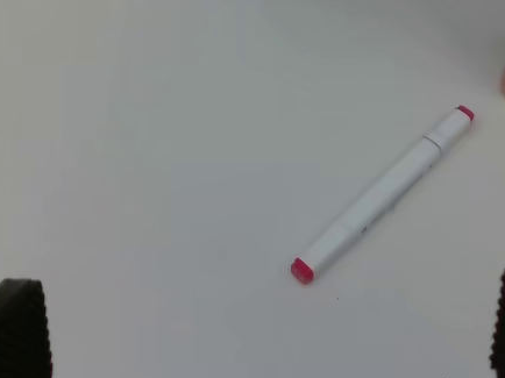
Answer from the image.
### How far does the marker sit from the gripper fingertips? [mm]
Roughly 268mm

